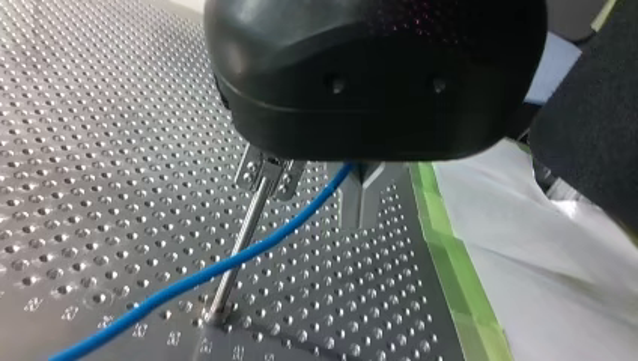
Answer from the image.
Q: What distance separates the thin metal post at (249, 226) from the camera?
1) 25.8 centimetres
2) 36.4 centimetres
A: 1
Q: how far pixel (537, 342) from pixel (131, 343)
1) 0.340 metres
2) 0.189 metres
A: 1
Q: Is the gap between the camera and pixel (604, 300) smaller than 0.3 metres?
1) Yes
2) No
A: 2
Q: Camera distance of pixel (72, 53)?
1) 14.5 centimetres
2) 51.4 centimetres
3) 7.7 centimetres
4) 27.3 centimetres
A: 2
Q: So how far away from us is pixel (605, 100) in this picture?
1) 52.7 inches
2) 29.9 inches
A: 2
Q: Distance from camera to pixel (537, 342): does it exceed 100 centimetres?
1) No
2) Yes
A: 1
